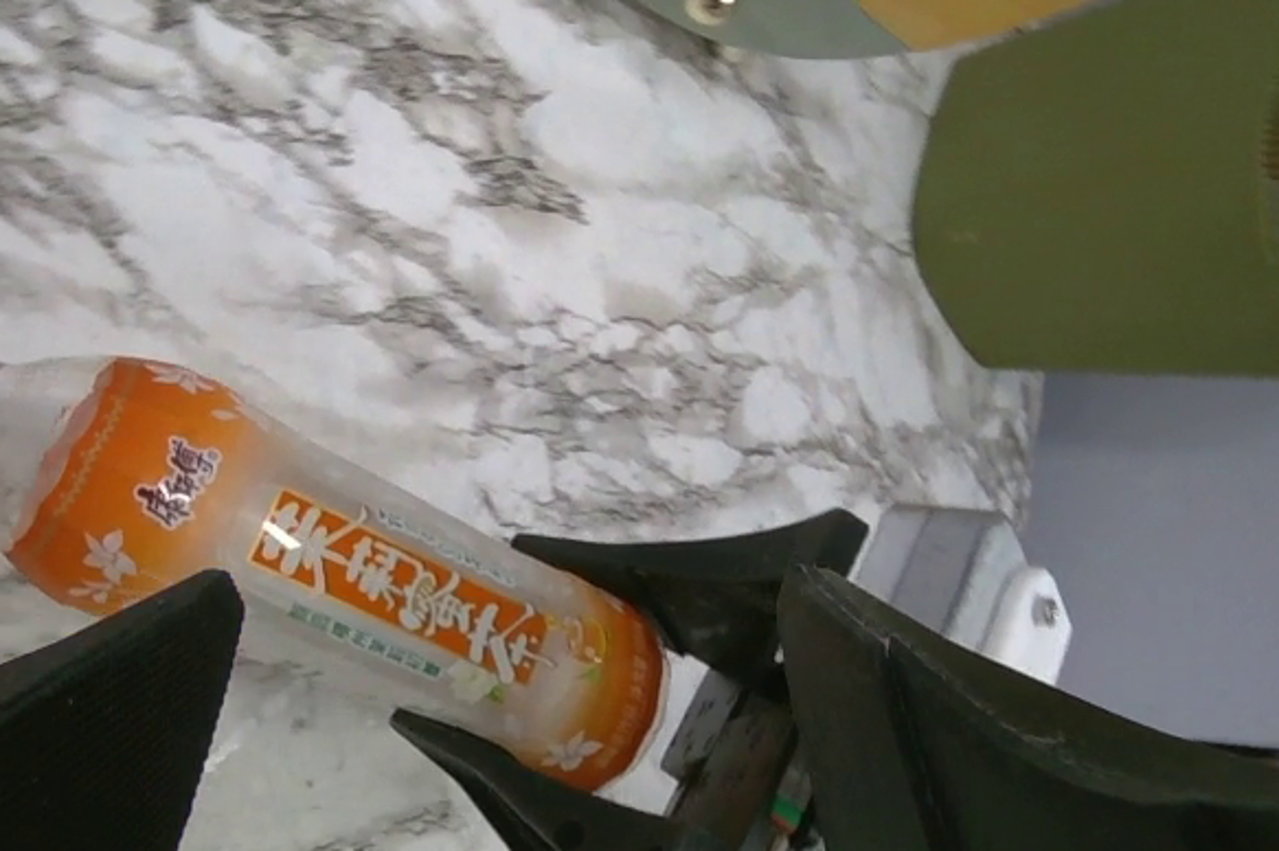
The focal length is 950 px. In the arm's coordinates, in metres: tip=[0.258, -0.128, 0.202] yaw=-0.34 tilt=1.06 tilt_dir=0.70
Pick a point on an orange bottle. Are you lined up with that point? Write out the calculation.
Orange bottle: pixel (139, 483)
Going straight down, the gripper lands at: (252, 542)
Error right in the picture ≈ -0.023 m
Error up in the picture ≈ 0.013 m
Picture right, in the arm's axes = (cos(yaw), sin(yaw)) = (cos(-0.34), sin(-0.34)) = (0.943, -0.333)
Picture up, in the arm's axes = (-sin(yaw), cos(yaw)) = (0.333, 0.943)
Move = error right · picture right + error up · picture up = -0.023 · (0.943, -0.333) + 0.013 · (0.333, 0.943) = (-0.017, 0.020) m
Goal = tip + move = (0.258, -0.128) + (-0.017, 0.020) = (0.241, -0.108) m
Distance to move = √((-0.017)² + 0.020²) = 0.026 m
Lined up (within 0.02 m)? 0.026 ≥ 0.02, so no
